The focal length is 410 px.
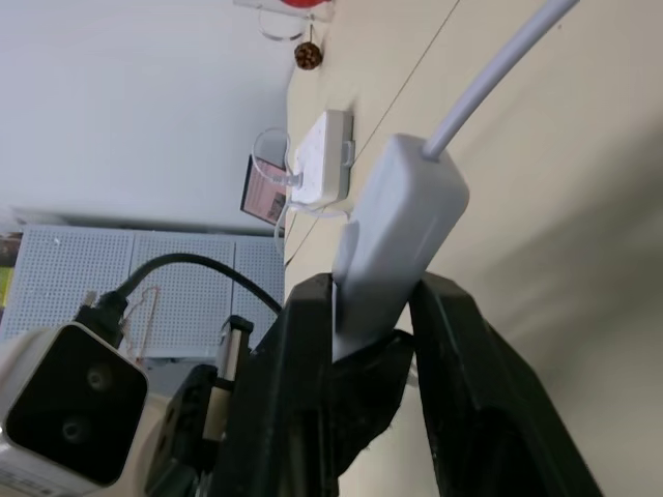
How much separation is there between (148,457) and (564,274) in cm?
16.0

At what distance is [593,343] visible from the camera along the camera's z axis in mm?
129

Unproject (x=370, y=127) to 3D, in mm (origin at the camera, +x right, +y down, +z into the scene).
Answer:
(38, -104, 354)

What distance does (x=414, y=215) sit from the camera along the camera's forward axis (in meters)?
0.073

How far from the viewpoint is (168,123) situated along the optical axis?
2.727ft

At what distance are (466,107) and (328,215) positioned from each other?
0.344 metres

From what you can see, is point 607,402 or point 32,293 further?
point 32,293

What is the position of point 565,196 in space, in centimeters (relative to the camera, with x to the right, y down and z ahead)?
(8.5, -1.9, 14.4)

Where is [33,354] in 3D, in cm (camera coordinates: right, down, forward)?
(-9.0, 3.3, 12.4)

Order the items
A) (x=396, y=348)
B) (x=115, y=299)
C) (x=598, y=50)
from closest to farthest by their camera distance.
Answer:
(x=396, y=348), (x=598, y=50), (x=115, y=299)

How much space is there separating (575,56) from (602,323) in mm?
94

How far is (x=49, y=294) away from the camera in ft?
3.345

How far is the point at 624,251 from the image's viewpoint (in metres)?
0.121

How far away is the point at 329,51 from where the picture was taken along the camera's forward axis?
1.711 feet

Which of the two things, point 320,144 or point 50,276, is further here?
point 50,276

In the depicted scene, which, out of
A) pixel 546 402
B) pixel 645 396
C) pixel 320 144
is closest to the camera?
pixel 546 402

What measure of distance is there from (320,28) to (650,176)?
556mm

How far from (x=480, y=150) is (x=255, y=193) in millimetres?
779

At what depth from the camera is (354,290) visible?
0.083 metres

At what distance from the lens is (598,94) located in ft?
0.441

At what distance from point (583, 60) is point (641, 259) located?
7.3 cm

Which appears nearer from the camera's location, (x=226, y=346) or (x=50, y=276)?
(x=226, y=346)

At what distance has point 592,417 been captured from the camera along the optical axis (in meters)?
0.127
